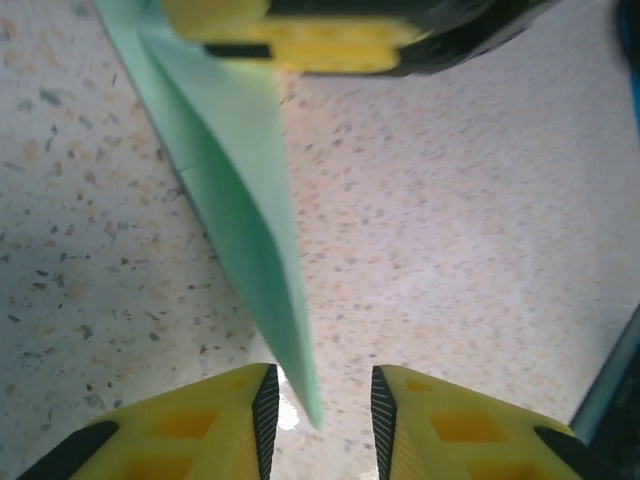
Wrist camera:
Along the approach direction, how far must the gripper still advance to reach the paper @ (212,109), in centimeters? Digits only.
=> 6.4
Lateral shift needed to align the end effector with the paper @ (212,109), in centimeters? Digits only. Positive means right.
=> -3.7
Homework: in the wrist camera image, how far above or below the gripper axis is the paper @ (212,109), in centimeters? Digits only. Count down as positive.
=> -5.3
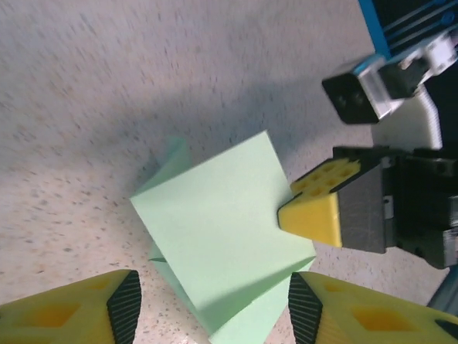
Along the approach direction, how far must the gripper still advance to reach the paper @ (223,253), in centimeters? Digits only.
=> 8.1
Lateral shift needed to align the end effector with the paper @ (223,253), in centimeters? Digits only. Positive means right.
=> 0.5
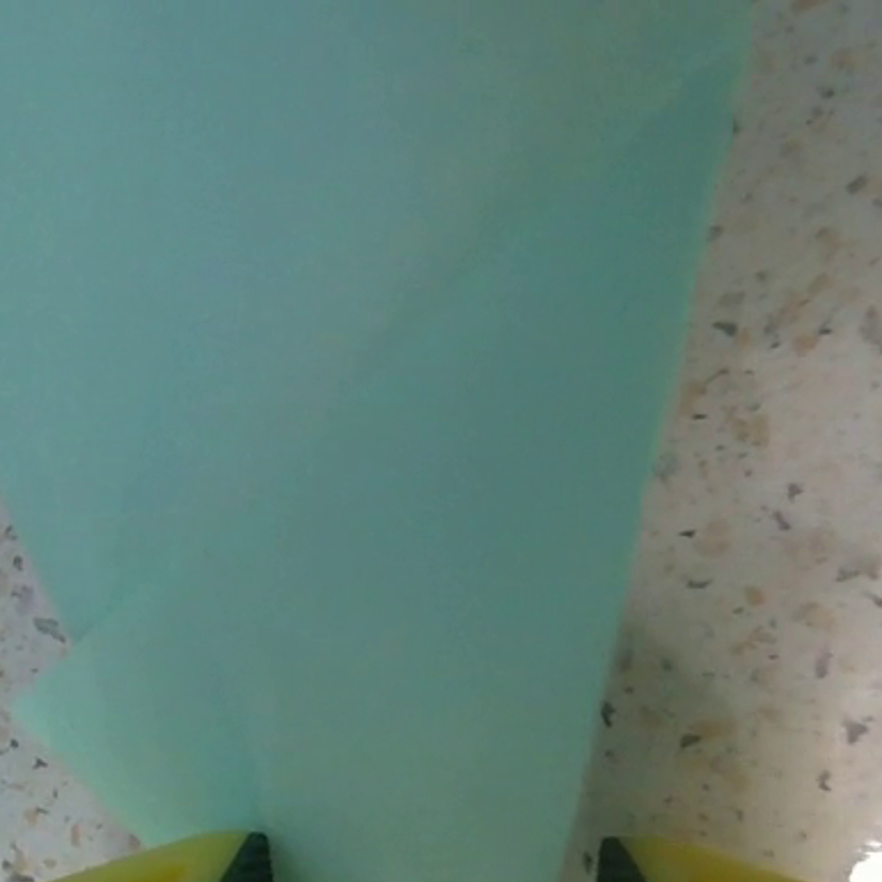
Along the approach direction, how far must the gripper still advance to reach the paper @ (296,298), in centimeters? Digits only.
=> 3.1
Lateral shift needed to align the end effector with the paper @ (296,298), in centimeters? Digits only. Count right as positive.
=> -1.5
